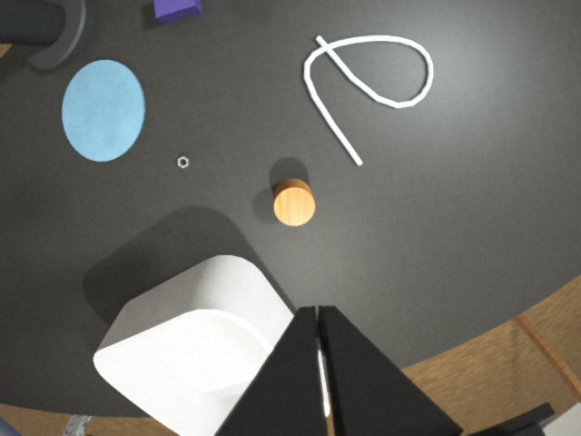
Query: What distance separates the coaster at (103, 110) from the cylinder at (293, 203)? Give it in inches.
Result: 7.9 inches
Query: What distance separates the block at (176, 9) from the camera? Give it in inches.
Result: Looks like 7.3 inches.
Query: Determine the distance from the bin at (198, 350) to the surface at (186, 150). Give it in inches.
Result: Looks like 9.9 inches.
